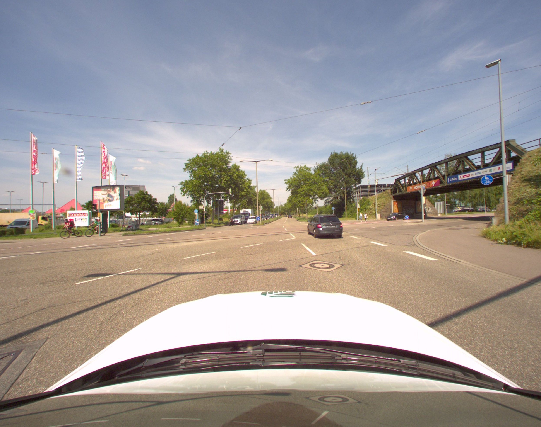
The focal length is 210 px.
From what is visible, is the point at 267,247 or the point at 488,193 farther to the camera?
the point at 488,193

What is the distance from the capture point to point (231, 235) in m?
17.0

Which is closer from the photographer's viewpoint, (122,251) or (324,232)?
(122,251)

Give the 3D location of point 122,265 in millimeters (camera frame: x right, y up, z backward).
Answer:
(-4704, -1642, -6902)

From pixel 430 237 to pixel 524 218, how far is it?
4.06 metres

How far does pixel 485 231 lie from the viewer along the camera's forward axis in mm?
10420

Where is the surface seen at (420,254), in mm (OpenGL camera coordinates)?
(5251, -1418, -7274)

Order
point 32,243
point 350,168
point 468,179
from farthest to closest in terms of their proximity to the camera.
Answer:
point 350,168
point 468,179
point 32,243

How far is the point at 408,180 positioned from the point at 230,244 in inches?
1640

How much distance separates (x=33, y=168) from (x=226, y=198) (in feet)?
103

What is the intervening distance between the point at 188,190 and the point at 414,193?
45.7 meters

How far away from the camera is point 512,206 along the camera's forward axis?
13.7m

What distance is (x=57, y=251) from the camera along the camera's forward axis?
1061 centimetres

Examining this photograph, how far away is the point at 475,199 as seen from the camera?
76.7 meters

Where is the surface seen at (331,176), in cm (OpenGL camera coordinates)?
(1560, 919, -5310)

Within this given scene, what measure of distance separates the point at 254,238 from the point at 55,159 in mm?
35859

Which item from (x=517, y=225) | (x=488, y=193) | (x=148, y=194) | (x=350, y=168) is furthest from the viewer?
(x=488, y=193)

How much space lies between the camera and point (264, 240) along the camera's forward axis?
1227 cm

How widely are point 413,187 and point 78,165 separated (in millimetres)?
53833

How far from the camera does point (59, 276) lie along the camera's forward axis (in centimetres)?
590

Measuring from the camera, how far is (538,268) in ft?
16.8

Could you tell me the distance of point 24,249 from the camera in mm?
12060

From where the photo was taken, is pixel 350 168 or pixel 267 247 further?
pixel 350 168
